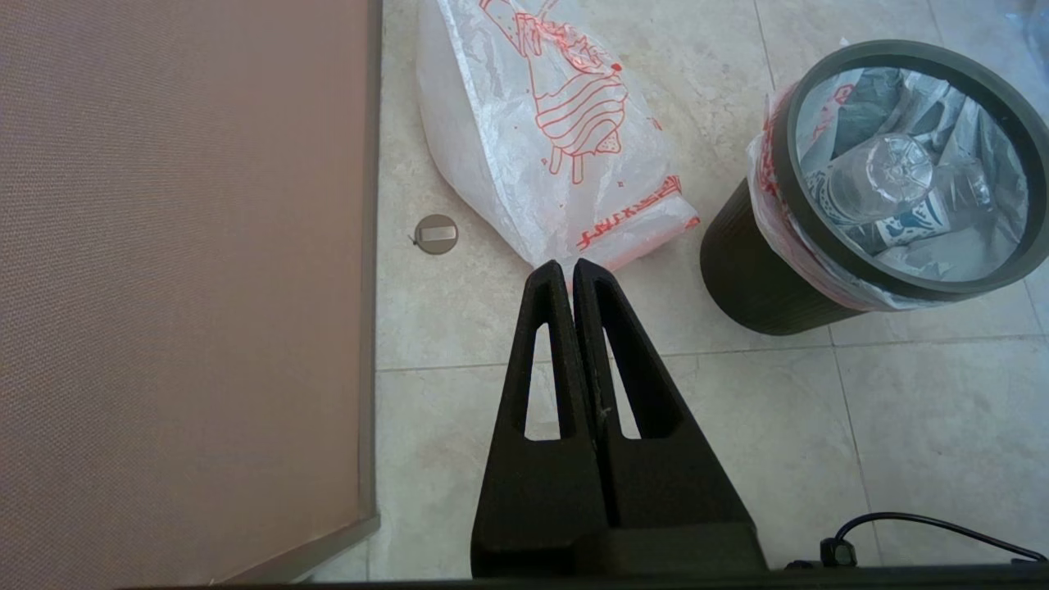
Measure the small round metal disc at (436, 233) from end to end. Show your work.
Real size ≈ 5.7 cm
Edges: (422, 248), (451, 219)
Size in the image = √((451 - 422)² + (248 - 219)²) = 41 px
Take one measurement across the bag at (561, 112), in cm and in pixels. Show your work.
Real size ≈ 27.9 cm
Edges: (446, 179), (627, 74)
Size in the image = √((627 - 446)² + (179 - 74)²) = 209 px
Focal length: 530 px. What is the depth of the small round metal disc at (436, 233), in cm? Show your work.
Distance from the camera = focal length × real size / size in the image = 530 × 5.7 / 41 = 73.7 cm
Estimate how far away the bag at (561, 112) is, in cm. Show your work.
Distance from the camera = focal length × real size / size in the image = 530 × 27.9 / 209 = 70.8 cm
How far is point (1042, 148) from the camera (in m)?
0.483
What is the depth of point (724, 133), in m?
0.821
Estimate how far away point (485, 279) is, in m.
0.712
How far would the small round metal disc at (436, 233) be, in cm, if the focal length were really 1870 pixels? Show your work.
Distance from the camera = focal length × real size / size in the image = 1870 × 5.7 / 41 = 260.0 cm
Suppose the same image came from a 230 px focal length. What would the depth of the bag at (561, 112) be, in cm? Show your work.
Distance from the camera = focal length × real size / size in the image = 230 × 27.9 / 209 = 30.7 cm
